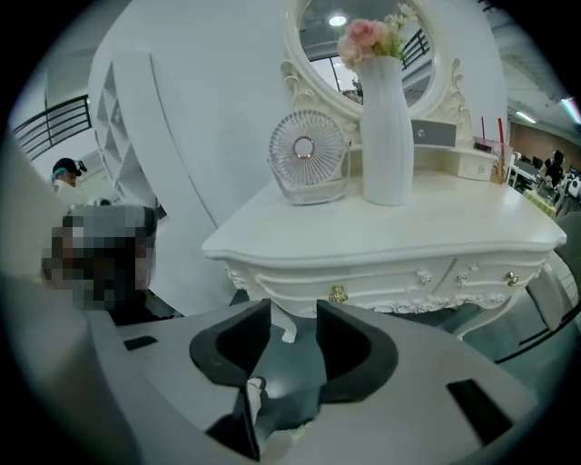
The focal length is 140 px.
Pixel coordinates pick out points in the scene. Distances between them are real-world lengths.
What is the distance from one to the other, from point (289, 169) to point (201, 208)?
0.820 metres

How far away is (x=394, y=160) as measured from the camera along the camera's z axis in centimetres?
17.2

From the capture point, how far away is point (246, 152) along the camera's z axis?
0.552m

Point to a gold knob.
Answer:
(337, 293)

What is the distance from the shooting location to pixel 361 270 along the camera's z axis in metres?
0.179

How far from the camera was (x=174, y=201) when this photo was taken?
25.57 inches

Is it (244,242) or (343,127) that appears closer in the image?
(244,242)

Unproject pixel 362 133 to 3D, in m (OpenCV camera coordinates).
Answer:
(0.126, -0.177, 0.196)

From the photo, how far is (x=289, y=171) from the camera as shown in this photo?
25.8cm

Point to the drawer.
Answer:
(371, 288)

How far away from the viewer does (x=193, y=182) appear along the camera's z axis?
732 mm

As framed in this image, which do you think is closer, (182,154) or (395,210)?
(395,210)

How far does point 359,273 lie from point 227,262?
0.283 meters

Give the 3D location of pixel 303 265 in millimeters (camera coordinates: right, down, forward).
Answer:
(16, 44, 179)

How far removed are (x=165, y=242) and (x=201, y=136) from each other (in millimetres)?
611

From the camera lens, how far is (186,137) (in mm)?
549

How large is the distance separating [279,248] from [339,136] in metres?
0.219

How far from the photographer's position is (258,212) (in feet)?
1.104

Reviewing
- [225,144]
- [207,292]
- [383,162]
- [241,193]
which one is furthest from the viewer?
[207,292]
